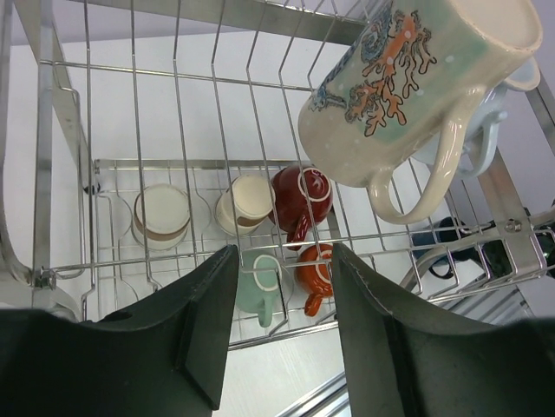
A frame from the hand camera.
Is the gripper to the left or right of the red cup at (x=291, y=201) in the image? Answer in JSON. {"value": "left"}
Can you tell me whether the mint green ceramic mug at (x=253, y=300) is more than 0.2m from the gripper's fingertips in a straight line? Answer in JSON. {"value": true}
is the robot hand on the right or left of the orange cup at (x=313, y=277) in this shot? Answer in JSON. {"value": "left"}
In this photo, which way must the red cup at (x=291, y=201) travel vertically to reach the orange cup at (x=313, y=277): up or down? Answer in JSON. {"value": "down"}
